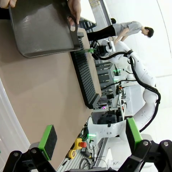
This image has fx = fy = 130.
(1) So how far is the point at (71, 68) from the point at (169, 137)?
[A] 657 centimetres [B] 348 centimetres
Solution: B
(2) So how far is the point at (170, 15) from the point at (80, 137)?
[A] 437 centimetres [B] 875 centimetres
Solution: A
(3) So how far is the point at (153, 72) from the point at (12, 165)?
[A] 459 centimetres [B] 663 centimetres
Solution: A
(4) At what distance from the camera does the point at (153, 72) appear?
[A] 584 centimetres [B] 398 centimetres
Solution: B
